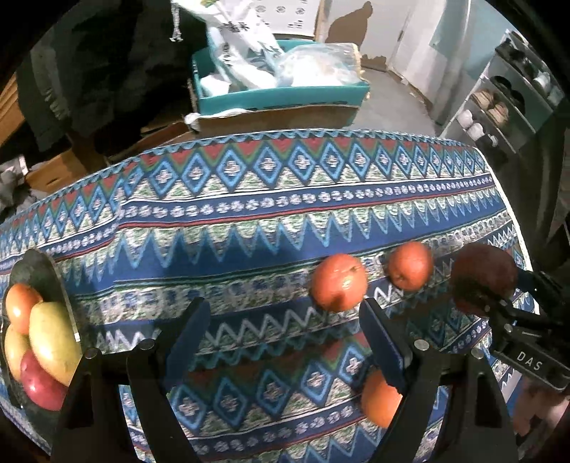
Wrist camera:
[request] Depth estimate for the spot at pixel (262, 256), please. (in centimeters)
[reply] 18.8
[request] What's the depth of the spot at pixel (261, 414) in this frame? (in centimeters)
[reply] 13.2
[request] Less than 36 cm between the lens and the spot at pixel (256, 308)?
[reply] Yes
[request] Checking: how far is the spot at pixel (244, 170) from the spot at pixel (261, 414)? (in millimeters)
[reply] 224
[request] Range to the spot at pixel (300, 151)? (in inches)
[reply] 8.8
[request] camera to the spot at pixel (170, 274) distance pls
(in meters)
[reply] 0.158
